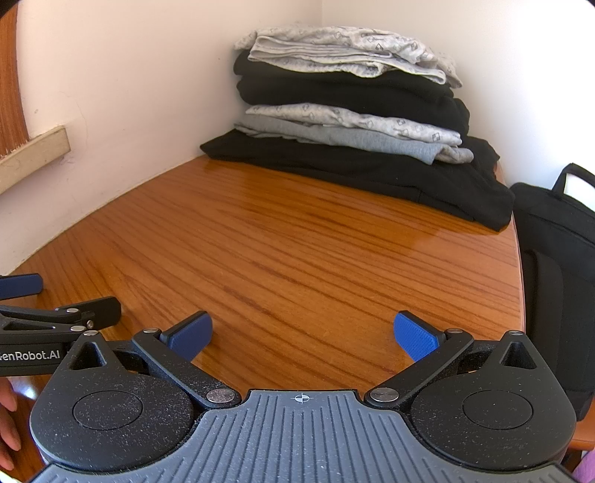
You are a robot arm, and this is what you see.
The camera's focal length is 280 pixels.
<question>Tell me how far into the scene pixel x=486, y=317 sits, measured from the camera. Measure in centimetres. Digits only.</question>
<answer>15.2</answer>
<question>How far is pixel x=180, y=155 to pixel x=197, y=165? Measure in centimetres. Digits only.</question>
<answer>2.8</answer>
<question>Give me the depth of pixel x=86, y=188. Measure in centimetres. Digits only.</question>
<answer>21.0</answer>
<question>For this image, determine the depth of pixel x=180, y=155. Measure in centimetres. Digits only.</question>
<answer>29.6</answer>
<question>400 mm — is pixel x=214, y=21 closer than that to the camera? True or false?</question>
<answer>true</answer>
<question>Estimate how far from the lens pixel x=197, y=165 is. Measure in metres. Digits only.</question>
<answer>0.320</answer>
